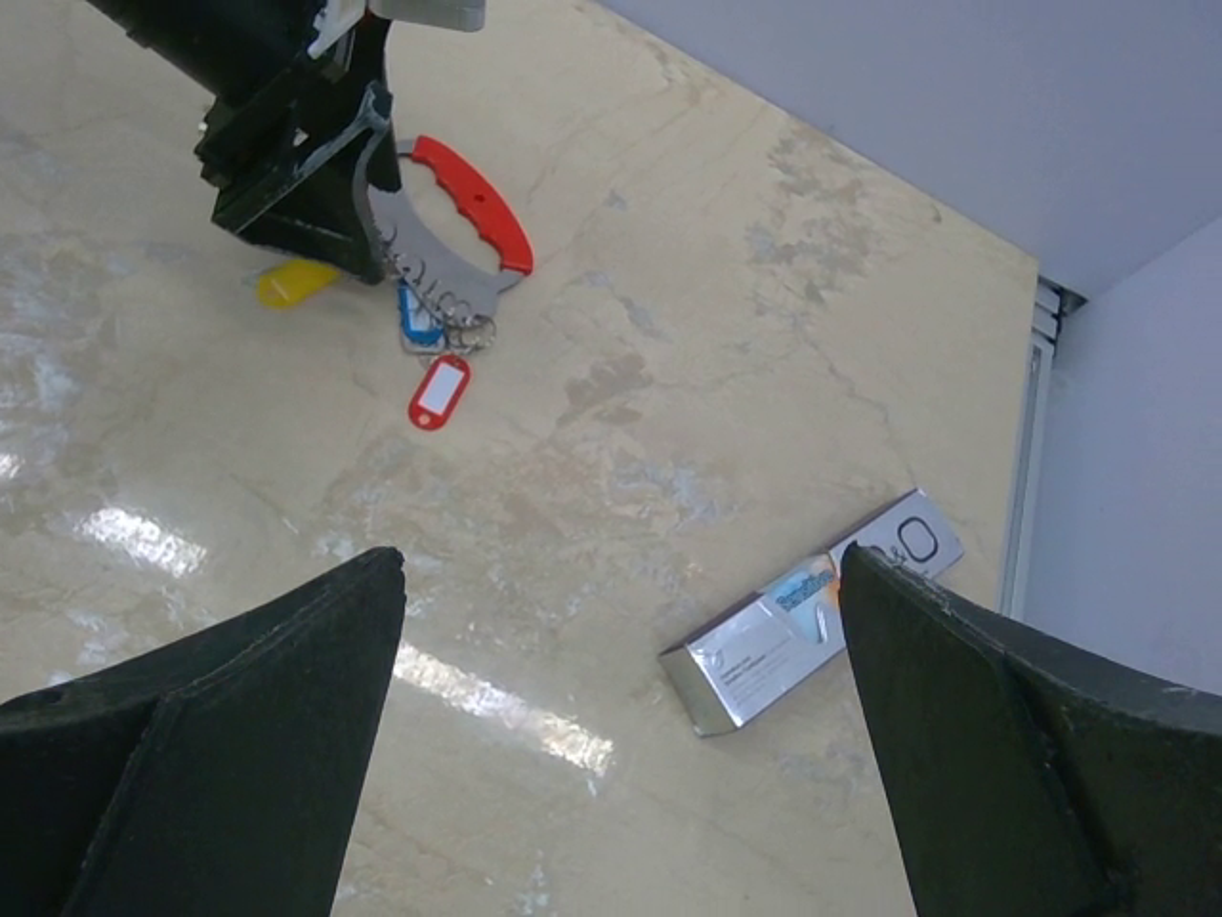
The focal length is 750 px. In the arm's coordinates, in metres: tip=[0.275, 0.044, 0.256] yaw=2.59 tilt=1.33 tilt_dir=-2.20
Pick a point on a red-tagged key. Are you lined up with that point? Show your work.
Red-tagged key: pixel (447, 377)
Where the gripper would land if it went straight down: (471, 714)
Offset right in the image ≈ -0.030 m
Offset up in the image ≈ 0.180 m
Image right, in the arm's axes = (cos(yaw), sin(yaw)) = (cos(2.59), sin(2.59)) = (-0.852, 0.524)
Image up, in the arm's axes = (-sin(yaw), cos(yaw)) = (-0.524, -0.852)
Move = offset right · image right + offset up · image up = -0.030 · (-0.852, 0.524) + 0.180 · (-0.524, -0.852) = (-0.069, -0.169) m
Target = tip + move = (0.275, 0.044) + (-0.069, -0.169) = (0.206, -0.125) m
Length of the move = √((-0.069)² + (-0.169)²) = 0.183 m
Lined up (within 0.02 m)? 0.183 ≥ 0.02, so no
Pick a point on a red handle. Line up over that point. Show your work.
Red handle: pixel (478, 199)
Where the gripper would land if it went straight down: (471, 714)
Offset right in the image ≈ -0.024 m
Offset up in the image ≈ 0.313 m
Image right, in the arm's axes = (cos(yaw), sin(yaw)) = (cos(2.59), sin(2.59)) = (-0.852, 0.524)
Image up, in the arm's axes = (-sin(yaw), cos(yaw)) = (-0.524, -0.852)
Move = offset right · image right + offset up · image up = -0.024 · (-0.852, 0.524) + 0.313 · (-0.524, -0.852) = (-0.144, -0.279) m
Target = tip + move = (0.275, 0.044) + (-0.144, -0.279) = (0.131, -0.235) m
Length of the move = √((-0.144)² + (-0.279)²) = 0.314 m
Lined up before the move (within 0.02 m)? 0.314 ≥ 0.02, so no
